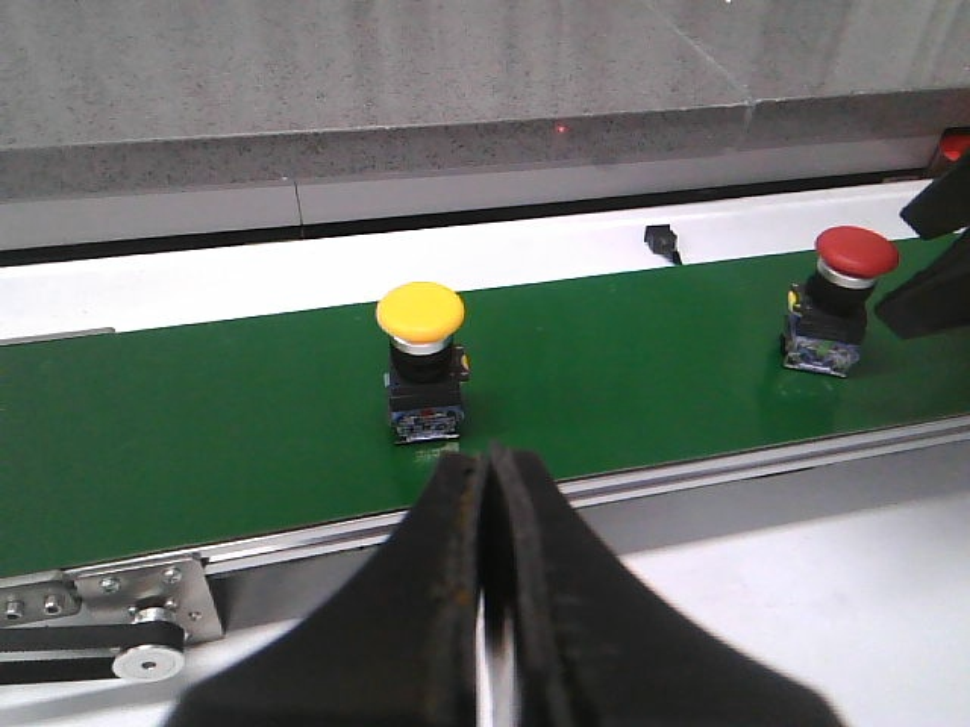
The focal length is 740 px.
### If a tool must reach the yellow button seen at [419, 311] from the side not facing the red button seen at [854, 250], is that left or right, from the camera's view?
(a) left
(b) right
a

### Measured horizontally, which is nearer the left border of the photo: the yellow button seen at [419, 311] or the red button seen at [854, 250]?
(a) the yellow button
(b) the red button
a

